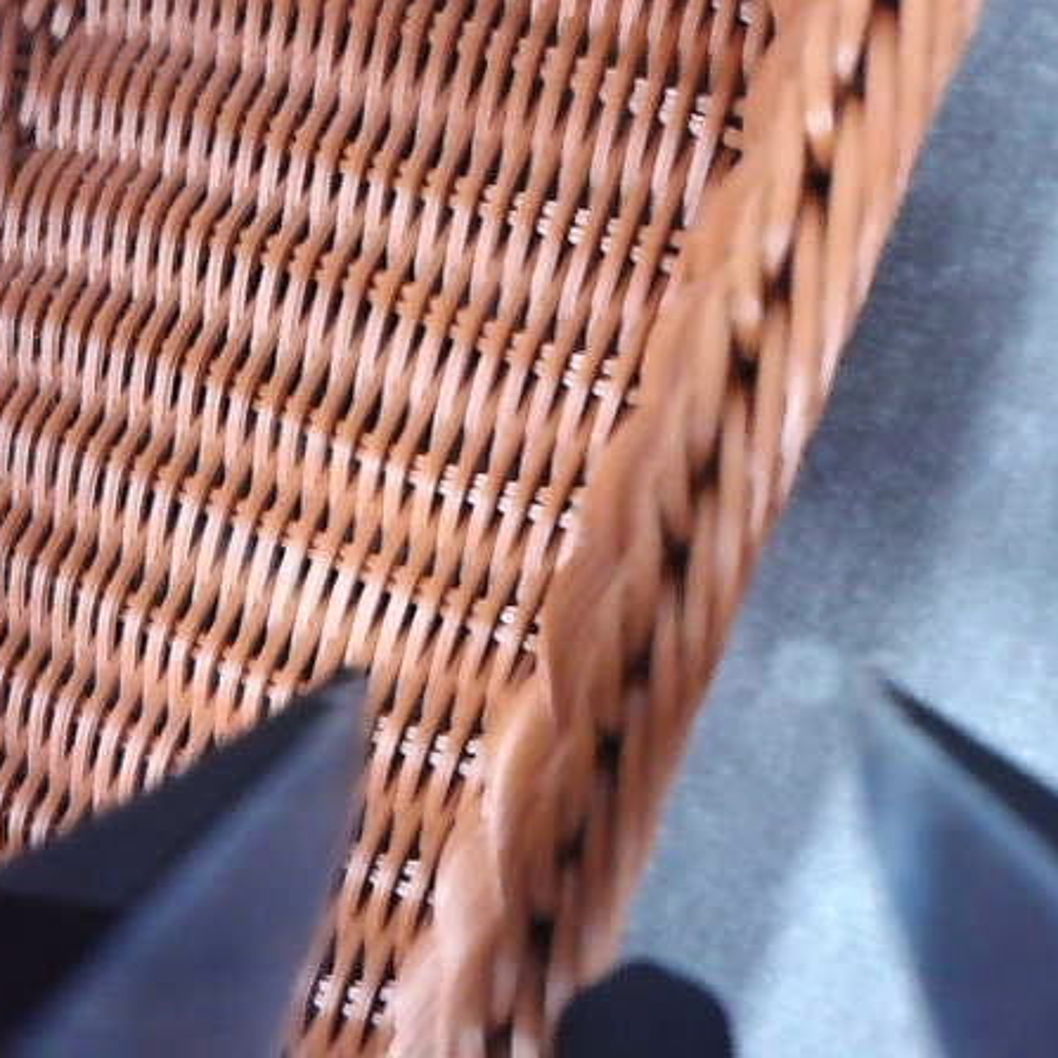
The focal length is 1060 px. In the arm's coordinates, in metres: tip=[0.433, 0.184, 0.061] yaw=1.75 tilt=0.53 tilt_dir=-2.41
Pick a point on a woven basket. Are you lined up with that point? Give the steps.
Woven basket: pixel (365, 294)
Going straight down, the gripper lands at: (628, 692)
Error right in the picture ≈ -0.060 m
Error up in the picture ≈ 0.063 m
Picture right, in the arm's axes = (cos(yaw), sin(yaw)) = (cos(1.75), sin(1.75)) = (-0.178, 0.984)
Picture up, in the arm's axes = (-sin(yaw), cos(yaw)) = (-0.984, -0.178)
Move = error right · picture right + error up · picture up = -0.060 · (-0.178, 0.984) + 0.063 · (-0.984, -0.178) = (-0.051, -0.070) m
Goal = tip + move = (0.433, 0.184) + (-0.051, -0.070) = (0.382, 0.114) m
Length of the move = √((-0.051)² + (-0.070)²) = 0.087 m
Lined up (within 0.02 m)? 0.087 ≥ 0.02, so no
